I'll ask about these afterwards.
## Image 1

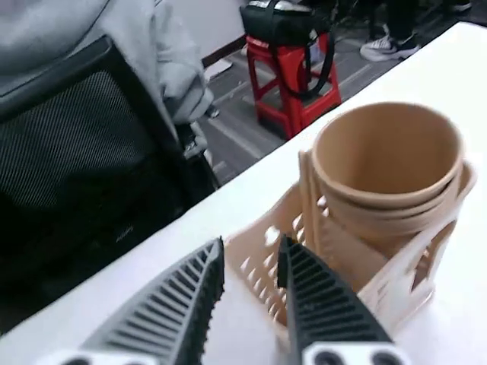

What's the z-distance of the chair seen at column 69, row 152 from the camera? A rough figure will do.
0.6 meters
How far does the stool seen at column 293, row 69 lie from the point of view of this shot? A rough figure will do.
1.4 meters
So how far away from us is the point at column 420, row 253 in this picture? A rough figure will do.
0.2 meters
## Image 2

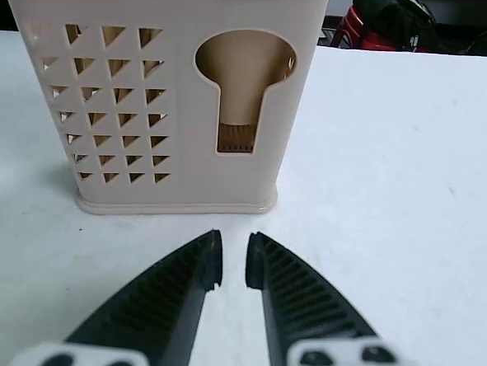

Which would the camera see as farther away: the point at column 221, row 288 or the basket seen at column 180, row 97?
The point at column 221, row 288
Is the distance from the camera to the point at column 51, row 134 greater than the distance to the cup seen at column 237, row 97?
Yep
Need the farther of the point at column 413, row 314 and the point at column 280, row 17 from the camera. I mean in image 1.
The point at column 280, row 17
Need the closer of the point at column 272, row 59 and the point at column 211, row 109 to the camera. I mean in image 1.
The point at column 272, row 59
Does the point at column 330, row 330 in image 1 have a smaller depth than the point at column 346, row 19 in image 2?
Yep
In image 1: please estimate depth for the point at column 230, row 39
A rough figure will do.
2.3 meters
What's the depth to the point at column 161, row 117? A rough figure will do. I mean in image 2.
0.2 meters
